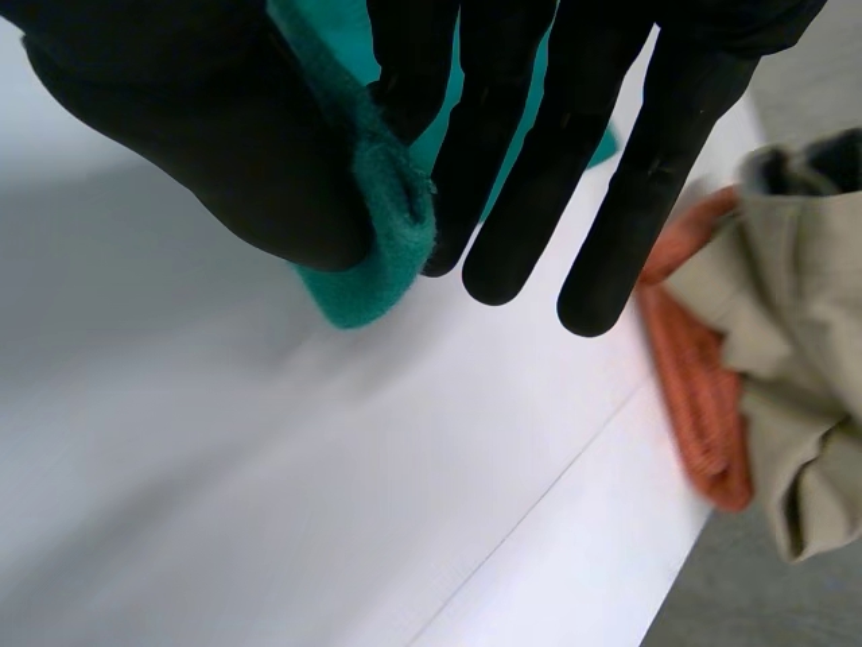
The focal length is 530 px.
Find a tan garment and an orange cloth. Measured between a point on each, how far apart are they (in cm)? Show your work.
Tan garment: pixel (773, 283), depth ≈ 28.4 cm
Orange cloth: pixel (702, 391), depth ≈ 34.7 cm
Difference across the image ≈ 6.7 cm
Depth difference = 34.7 - 28.4 = 6.3 cm
Distance = √(difference across the image² + depth difference²) = √(6.7² + 6.3²) = 9.2 cm
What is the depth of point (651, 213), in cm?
12.1
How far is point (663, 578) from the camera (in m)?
0.350
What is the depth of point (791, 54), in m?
0.571
